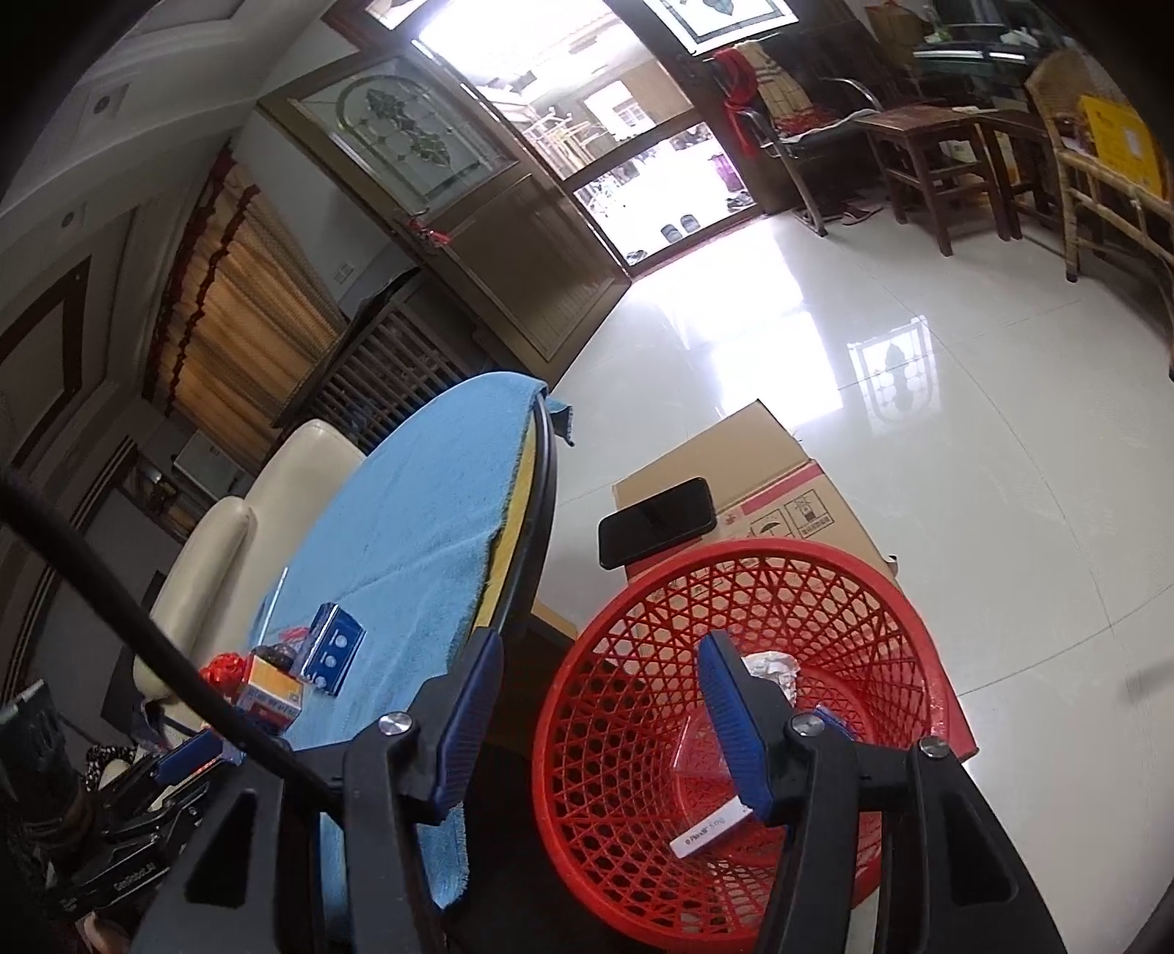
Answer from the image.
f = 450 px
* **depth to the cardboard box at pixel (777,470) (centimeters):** 45.6
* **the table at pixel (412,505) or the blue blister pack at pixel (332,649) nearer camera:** blue blister pack
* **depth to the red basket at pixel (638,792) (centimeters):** 28.8
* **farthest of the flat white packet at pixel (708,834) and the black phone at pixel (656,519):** black phone
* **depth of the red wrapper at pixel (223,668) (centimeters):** 35.0
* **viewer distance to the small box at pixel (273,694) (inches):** 15.3
